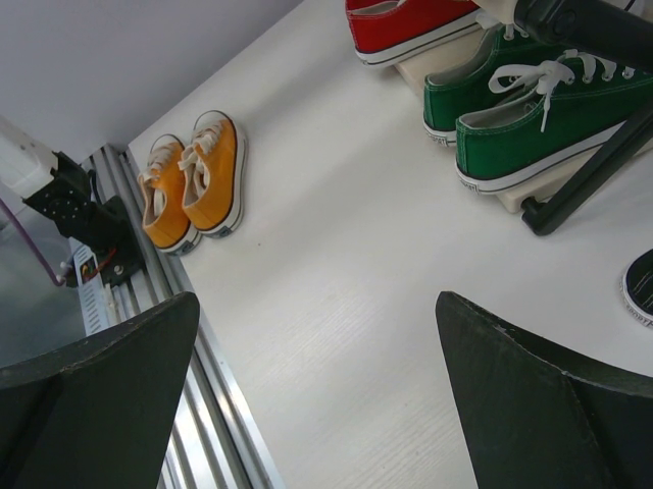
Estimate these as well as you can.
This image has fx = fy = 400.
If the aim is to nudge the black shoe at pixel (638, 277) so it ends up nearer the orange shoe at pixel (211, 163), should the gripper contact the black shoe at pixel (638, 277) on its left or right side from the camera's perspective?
right

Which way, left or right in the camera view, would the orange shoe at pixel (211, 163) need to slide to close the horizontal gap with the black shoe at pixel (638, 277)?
right

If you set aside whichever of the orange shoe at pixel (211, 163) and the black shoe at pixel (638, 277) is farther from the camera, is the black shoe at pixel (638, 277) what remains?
yes

